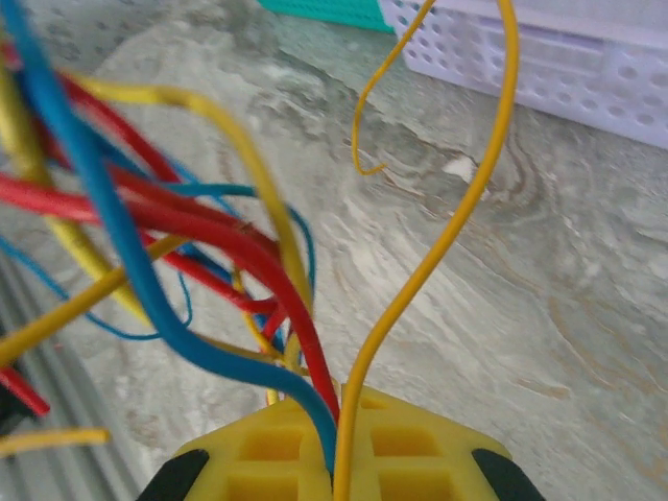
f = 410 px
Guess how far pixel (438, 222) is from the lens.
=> 10.6 inches
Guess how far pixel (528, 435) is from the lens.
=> 7.9 inches
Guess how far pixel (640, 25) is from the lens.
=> 7.2 inches
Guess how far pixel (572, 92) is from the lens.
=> 9.4 inches
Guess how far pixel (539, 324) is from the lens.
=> 8.7 inches
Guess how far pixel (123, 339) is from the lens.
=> 12.7 inches
